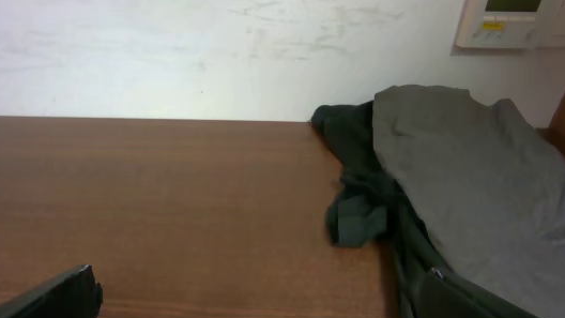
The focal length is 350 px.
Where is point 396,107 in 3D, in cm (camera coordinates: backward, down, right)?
(-52.5, -7.6, 16.7)

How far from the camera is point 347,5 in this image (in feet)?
1.780

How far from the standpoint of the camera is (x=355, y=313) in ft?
0.958

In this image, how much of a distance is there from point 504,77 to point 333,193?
40.6 centimetres

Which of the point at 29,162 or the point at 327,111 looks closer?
the point at 29,162

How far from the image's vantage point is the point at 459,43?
0.576 meters

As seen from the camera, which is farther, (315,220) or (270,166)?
(270,166)

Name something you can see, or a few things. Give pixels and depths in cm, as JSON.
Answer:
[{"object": "control panel", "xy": [524, 4], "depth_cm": 54.8}, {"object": "plain scuffed white wall", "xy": [186, 39], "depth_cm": 55.0}]

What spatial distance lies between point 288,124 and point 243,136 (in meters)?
0.095

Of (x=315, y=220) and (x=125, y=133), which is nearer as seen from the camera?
(x=315, y=220)

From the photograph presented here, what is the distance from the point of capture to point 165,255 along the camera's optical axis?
33.2cm

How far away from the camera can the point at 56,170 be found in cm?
45.2

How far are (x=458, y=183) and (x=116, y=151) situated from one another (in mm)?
456

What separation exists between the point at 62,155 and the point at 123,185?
13.7 centimetres

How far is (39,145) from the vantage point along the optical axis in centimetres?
50.8

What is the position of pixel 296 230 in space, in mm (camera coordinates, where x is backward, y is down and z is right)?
(-377, 77, 15)

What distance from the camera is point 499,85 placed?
626mm

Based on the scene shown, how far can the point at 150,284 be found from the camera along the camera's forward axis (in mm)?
301
